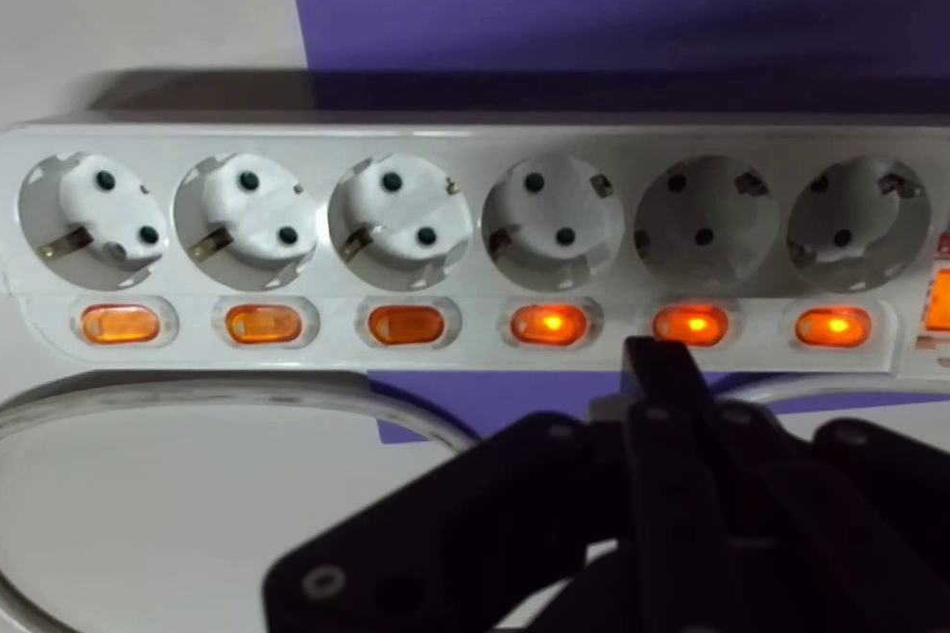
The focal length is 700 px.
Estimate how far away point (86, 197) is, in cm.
20.5
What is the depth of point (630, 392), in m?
0.153
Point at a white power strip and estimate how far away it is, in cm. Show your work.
Pixel: (760, 221)
Edge pixels: (553, 369), (557, 123)
Apparent size = sqrt((557 - 553)^2 + (369 - 123)^2) = 246 px
True size ≈ 7.3 cm
Depth = focal length * true size / apparent size = 700 * 7.3 / 246 = 20.8 cm
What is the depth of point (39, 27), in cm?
20.9
